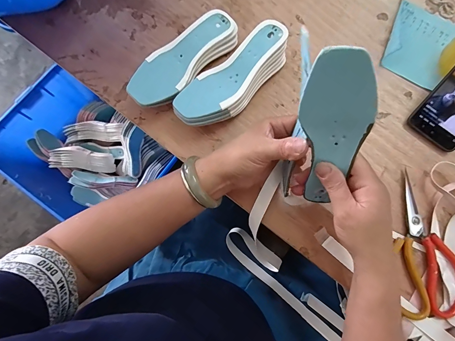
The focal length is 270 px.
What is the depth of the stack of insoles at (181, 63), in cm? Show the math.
Edges: (133, 100), (231, 17)
True size ≈ 18.7 cm
Apparent size = √((231 - 133)² + (100 - 17)²) = 128 px
Depth = focal length · true size / apparent size = 270 · 18.7 / 128 = 39.4 cm
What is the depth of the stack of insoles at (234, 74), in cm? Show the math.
Edges: (182, 121), (288, 31)
True size ≈ 19.8 cm
Apparent size = √((288 - 182)² + (121 - 31)²) = 139 px
Depth = focal length · true size / apparent size = 270 · 19.8 / 139 = 38.5 cm
